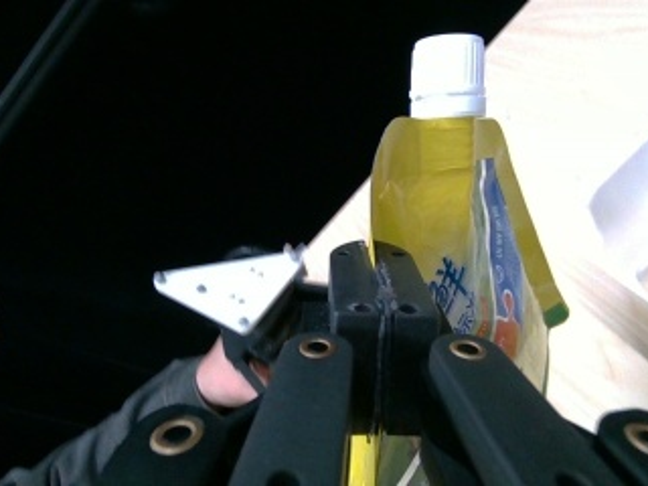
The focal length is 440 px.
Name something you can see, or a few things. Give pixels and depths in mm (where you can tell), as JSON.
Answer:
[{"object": "pouch", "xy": [450, 203], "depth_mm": 140}, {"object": "white cap", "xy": [448, 69]}]

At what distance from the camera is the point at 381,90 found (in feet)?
3.668

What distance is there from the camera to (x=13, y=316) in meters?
1.107

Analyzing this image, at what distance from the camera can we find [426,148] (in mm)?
138

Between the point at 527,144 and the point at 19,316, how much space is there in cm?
122.8

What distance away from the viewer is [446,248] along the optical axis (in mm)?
142

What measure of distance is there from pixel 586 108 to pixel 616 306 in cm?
19.2

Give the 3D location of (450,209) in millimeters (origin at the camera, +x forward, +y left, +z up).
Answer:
(141, -40, 11)

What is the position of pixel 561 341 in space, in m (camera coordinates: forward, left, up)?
(0.314, -0.170, -0.070)

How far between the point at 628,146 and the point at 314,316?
283mm

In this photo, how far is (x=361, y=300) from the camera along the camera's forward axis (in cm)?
8.9

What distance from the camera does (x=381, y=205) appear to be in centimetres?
13.7

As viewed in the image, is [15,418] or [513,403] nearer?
[513,403]

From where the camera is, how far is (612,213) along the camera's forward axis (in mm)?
263

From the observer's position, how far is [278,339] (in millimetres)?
318

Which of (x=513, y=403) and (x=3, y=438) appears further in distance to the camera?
(x=3, y=438)

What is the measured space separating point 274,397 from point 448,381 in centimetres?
2.7

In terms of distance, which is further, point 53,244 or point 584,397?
point 53,244
